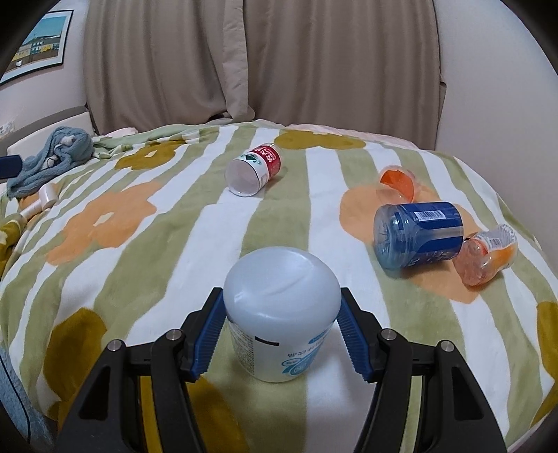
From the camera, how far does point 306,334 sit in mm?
86

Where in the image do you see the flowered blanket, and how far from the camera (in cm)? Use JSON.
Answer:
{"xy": [167, 244], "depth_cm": 23.1}

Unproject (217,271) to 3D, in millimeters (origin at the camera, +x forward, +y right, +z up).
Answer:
(201, -60, -33)

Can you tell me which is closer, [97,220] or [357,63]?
[97,220]

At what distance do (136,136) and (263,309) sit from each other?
3.349ft

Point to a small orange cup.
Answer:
(488, 253)

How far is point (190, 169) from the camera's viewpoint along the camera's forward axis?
452 millimetres

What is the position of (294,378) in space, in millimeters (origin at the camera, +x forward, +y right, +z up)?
(122, 10, -94)

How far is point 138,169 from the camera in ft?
1.660

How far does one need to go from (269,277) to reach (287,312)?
22 mm

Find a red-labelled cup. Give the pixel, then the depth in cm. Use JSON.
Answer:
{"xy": [255, 169], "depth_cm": 30.8}

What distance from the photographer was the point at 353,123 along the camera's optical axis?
90.9 cm

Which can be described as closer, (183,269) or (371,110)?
(183,269)

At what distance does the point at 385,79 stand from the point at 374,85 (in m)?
0.081

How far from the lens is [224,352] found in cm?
14.0

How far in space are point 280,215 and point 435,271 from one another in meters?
0.202

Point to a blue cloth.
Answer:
(52, 157)

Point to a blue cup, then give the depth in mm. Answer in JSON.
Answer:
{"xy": [419, 233], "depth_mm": 163}

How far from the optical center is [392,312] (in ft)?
0.519

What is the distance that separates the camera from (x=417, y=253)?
0.167 m

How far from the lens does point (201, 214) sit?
0.902 ft

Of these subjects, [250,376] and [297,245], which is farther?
[297,245]
